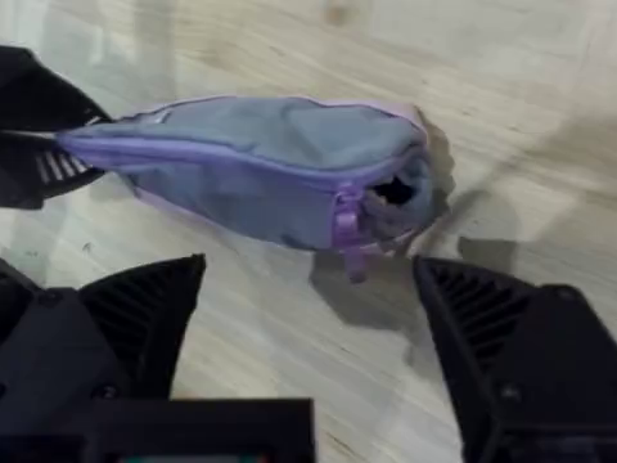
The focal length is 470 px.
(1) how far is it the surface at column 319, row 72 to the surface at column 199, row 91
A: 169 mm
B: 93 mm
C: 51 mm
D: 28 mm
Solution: B
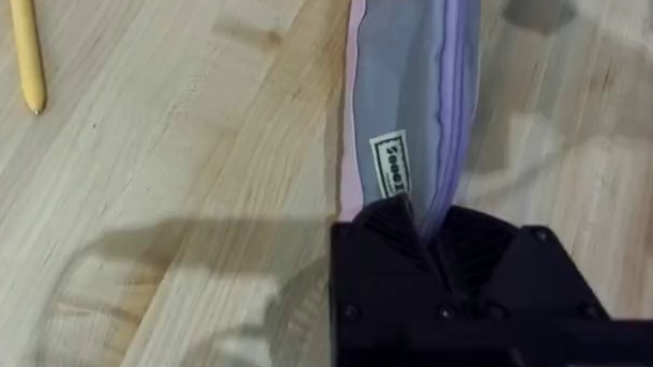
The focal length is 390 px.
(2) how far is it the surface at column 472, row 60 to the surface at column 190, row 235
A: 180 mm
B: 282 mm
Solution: A
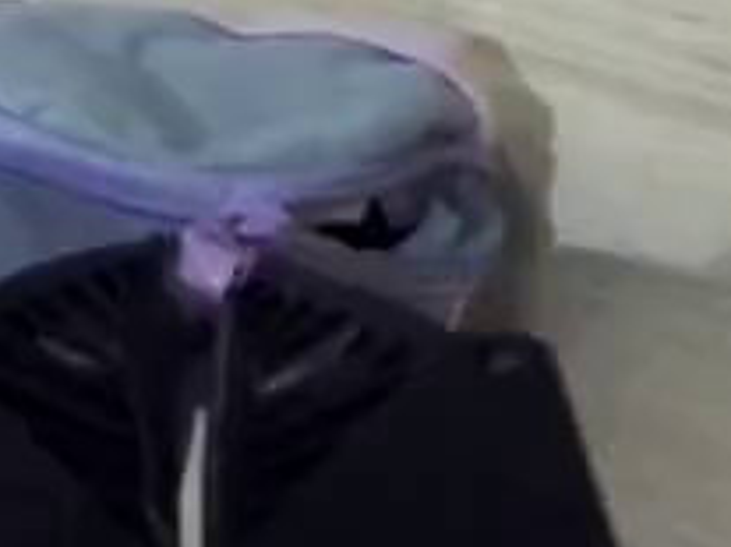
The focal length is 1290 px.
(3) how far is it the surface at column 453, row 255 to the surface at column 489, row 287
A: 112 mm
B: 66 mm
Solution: B
